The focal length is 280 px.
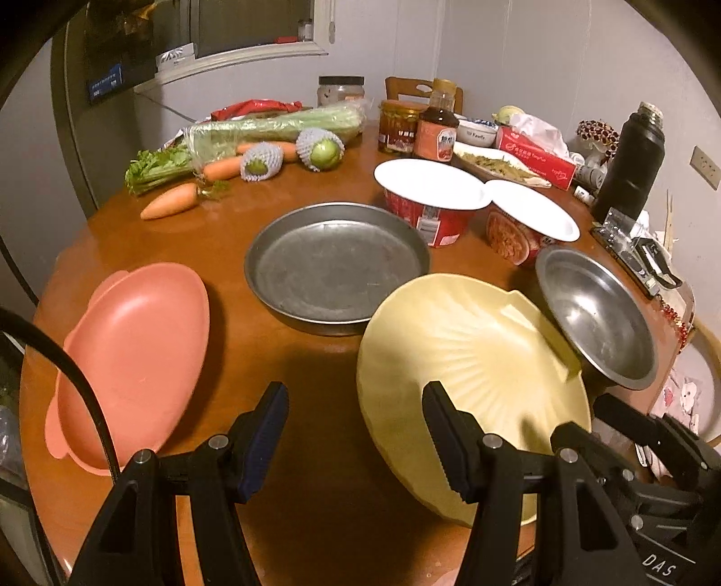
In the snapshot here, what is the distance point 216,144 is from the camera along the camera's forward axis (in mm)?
310

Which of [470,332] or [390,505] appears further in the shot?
[470,332]

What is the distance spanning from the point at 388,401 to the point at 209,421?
0.334 feet

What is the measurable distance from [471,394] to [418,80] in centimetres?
139.6

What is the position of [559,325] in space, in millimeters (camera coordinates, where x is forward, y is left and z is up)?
(151, -137, -7)

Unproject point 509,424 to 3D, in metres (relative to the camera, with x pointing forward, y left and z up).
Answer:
(0.134, -0.088, -0.063)

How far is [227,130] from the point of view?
301 mm

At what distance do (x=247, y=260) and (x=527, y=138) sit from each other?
584 millimetres

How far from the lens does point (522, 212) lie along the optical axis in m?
0.243

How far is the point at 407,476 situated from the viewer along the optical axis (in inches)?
3.78

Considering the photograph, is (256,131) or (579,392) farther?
(256,131)

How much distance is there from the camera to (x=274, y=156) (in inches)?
11.97

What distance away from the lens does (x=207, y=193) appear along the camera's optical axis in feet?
0.906

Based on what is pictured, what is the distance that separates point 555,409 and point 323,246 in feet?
0.709

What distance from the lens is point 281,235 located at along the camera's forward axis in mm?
228

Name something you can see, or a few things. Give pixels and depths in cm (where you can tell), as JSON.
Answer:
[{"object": "sauce bottle", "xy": [437, 126], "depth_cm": 31.4}, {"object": "pink plate", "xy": [135, 356], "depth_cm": 14.5}, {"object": "shallow metal pan", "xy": [336, 266], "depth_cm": 21.5}, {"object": "yellow shell-shaped plate", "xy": [473, 374], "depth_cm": 15.2}, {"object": "tissue box", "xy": [536, 158], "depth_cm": 40.5}, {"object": "black flask", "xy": [631, 167]}]

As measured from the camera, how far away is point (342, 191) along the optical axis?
305mm

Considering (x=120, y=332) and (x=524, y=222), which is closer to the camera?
(x=120, y=332)
